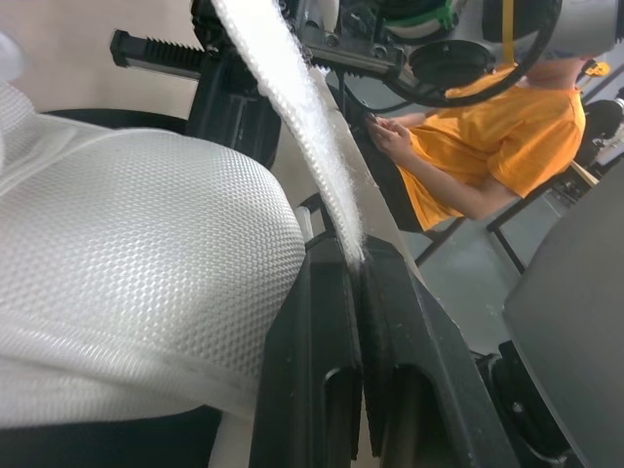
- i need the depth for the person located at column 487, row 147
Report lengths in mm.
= 923
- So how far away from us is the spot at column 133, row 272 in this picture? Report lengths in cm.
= 7.3
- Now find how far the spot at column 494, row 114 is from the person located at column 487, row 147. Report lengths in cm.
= 8.6
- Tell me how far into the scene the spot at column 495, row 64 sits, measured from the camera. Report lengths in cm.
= 29.5
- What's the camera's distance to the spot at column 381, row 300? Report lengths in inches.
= 2.5
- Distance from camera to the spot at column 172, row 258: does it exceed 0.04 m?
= Yes.
